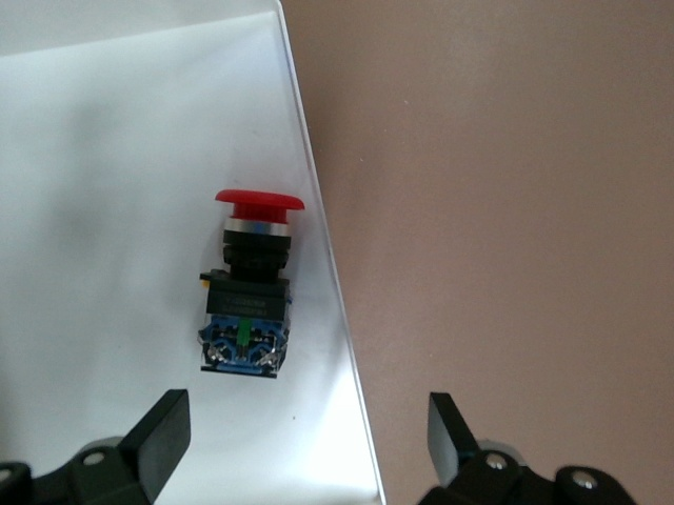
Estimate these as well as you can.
How much distance separates the camera from pixel 296,100?
20.4 cm
Pixel 354,213 or pixel 97,147, which one's closer?
pixel 97,147
How far does the camera sit from pixel 413,208?
34.0 cm
Depth reading at pixel 66,483?
9.9 cm
What depth would a depth sensor at the camera report for pixel 79,369?
20.2 cm
At what distance from the camera does pixel 291,132 appear?
20.3 cm
how far pixel 97,147 from pixel 354,213
19.2 cm
